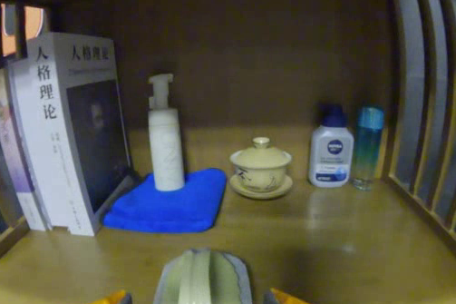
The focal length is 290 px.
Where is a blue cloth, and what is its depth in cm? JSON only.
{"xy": [165, 207], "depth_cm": 35.3}
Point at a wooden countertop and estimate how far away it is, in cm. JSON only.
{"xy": [342, 259], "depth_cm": 25.6}
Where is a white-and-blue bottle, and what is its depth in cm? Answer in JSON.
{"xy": [331, 149], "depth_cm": 38.4}
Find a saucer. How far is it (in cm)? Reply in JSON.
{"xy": [275, 193], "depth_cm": 38.1}
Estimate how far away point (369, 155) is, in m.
0.38
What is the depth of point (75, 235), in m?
0.33
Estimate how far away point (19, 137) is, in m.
0.29
